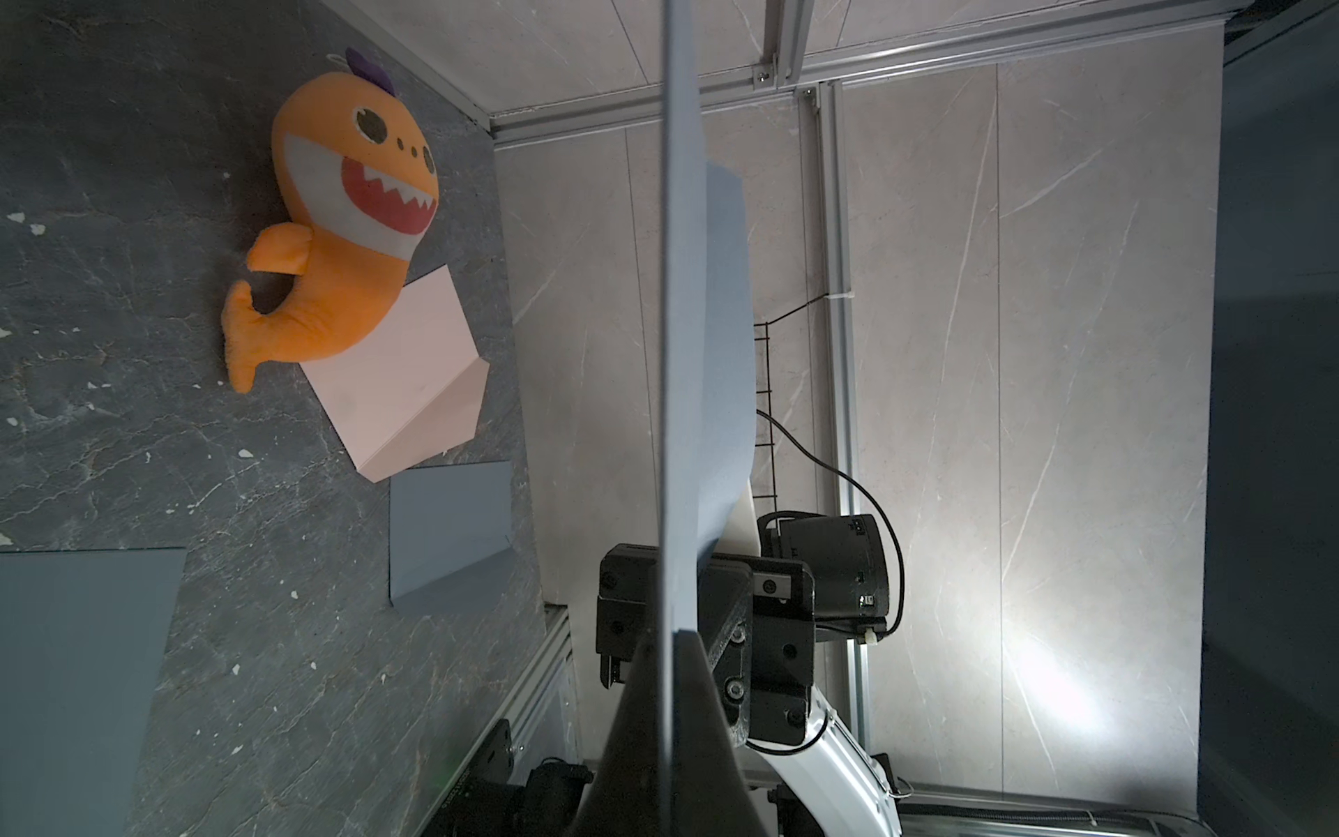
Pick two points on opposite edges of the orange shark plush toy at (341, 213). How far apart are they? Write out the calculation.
Actual span ≈ 21.4 cm
Edge pixels: (302, 360), (381, 68)
Span in the image = √((381 − 302)² + (360 − 68)²) = 302 px
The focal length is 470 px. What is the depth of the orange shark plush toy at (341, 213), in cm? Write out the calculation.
Distance from the camera = focal length × actual span ÷ span in the image = 470 × 21.4 ÷ 302 = 33.3 cm
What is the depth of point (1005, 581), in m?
0.681
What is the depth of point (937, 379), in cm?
66.8
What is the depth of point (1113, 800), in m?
0.690
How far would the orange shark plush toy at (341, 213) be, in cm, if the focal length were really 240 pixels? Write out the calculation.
Distance from the camera = focal length × actual span ÷ span in the image = 240 × 21.4 ÷ 302 = 17.0 cm
